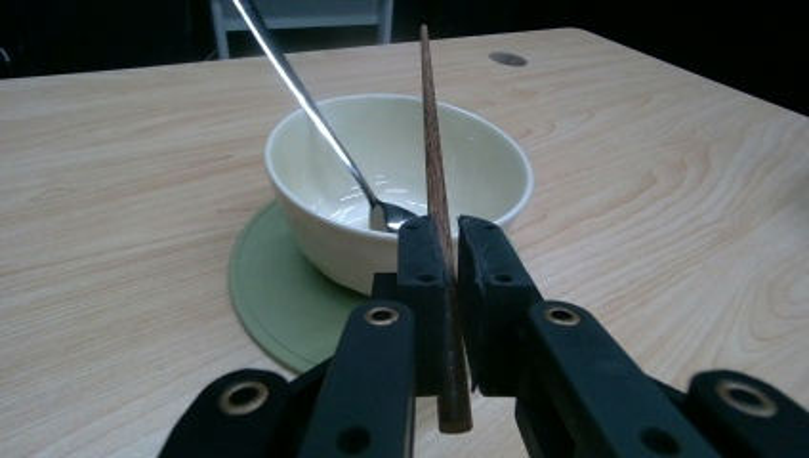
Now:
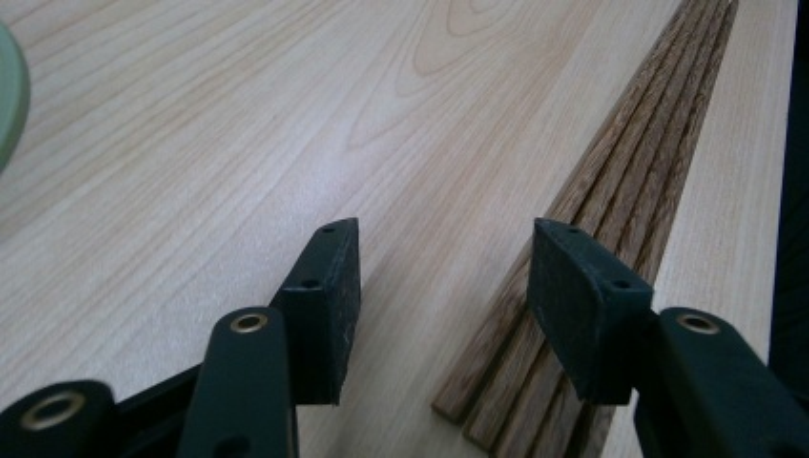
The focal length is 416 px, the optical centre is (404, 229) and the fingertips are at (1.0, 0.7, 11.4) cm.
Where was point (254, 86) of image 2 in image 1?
[643, 312]
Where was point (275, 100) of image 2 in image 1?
[658, 325]
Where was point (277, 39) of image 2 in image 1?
[652, 283]
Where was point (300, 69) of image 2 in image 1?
[670, 309]
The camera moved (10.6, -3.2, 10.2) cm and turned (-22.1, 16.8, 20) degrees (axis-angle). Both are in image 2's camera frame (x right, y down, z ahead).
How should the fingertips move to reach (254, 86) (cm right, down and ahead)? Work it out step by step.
Match in image 1: (643, 312)
Lens distortion: small
Corrected for the turn = (643, 312) rotated by (22.1, -16.8, -20) degrees = (492, 91)
Disparity in x = 492 − 254 = 238 px
Pixels from centre = 492 − 404 = 88 px
Depth = (focal length × move right − pixels from centre × move ahead) / disparity = (416 × 10.6 − 88 × 10.2) / 238 = (4409.6 − 897.6) / 238 = 3512 / 238 = 14.8 cm
Right of the camera = (x − centre x) × depth / focal length = (254 − 404) × 14.8 / 416 = -5.3 cm
Down from the camera = (y − centre y) × depth / focal length = (86 − 229) × 14.8 / 416 = -5.1 cm
From the fingertips = (right, down, depth) − fingertips = (-5.3, -5.1, 14.8) − (1.0, 0.7, 11.4) = (-6.3, -5.8, 3.4) cm
Is that point where the fingertips would close? no
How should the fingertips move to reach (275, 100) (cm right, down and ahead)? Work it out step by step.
Match in image 1: (658, 325)
Lens distortion: small
Corrected for the turn = (658, 325) rotated by (22.1, -16.8, -20) degrees = (505, 99)
Disparity in x = 505 − 275 = 230 px
Pixels from centre = 505 − 404 = 101 px
Depth = (focal length × move right − pixels from centre × move ahead) / disparity = (416 × 10.6 − 101 × 10.2) / 230 = (4409.6 − 1030.2) / 230 = 3379.4 / 230 = 14.7 cm
Right of the camera = (x − centre x) × depth / focal length = (275 − 404) × 14.7 / 416 = -4.6 cm
Down from the camera = (y − centre y) × depth / focal length = (100 − 229) × 14.7 / 416 = -4.6 cm
From the fingertips = (right, down, depth) − fingertips = (-4.6, -4.6, 14.7) − (1.0, 0.7, 11.4) = (-5.6, -5.3, 3.3) cm
Is that point where the fingertips would close? no
